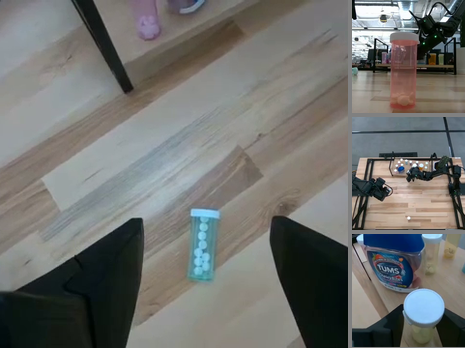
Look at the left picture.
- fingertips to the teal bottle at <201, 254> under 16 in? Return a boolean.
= true
